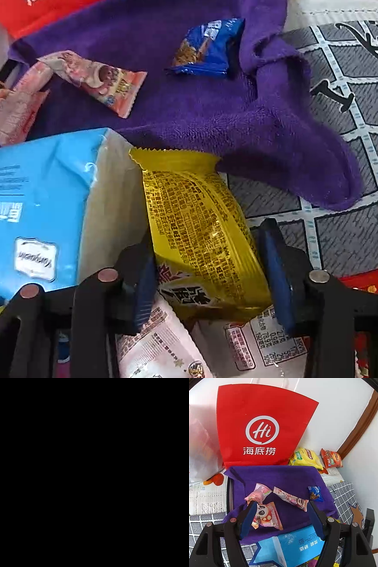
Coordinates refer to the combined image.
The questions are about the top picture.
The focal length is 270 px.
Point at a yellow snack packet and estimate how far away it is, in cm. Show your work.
Pixel: (200, 230)
Endpoints: (153, 243), (246, 224)
Apparent span = sqrt((246 - 153)^2 + (243 - 224)^2) = 95 px
Actual span: about 3.6 cm
Distance = focal length * actual span / apparent span = 270 * 3.6 / 95 = 10.2 cm
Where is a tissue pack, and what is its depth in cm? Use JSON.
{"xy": [25, 200], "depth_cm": 9.7}
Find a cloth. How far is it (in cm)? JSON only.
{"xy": [164, 68], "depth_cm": 19.0}
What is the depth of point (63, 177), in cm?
9.9
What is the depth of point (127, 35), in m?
0.245
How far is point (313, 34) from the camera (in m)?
0.181
